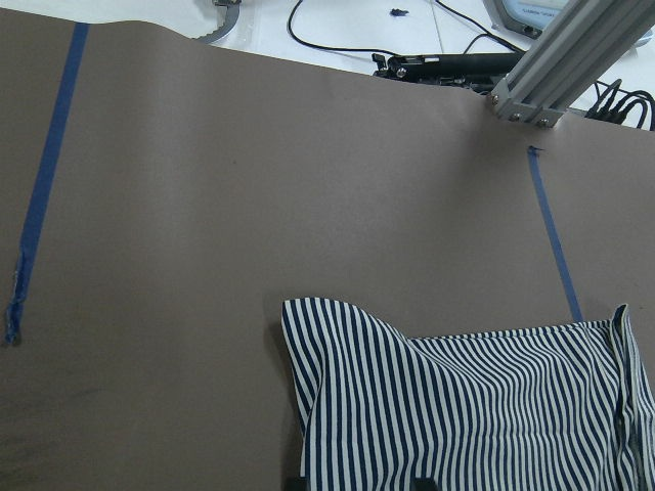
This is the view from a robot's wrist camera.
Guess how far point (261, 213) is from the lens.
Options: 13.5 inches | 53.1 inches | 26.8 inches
13.5 inches
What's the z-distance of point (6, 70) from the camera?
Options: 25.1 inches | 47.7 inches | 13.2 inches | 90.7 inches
13.2 inches
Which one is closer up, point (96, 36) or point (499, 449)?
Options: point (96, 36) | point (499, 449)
point (499, 449)
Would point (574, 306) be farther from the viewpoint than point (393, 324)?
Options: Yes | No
Yes
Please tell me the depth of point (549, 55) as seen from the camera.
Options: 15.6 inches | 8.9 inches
15.6 inches
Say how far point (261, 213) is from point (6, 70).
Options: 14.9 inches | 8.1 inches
8.1 inches
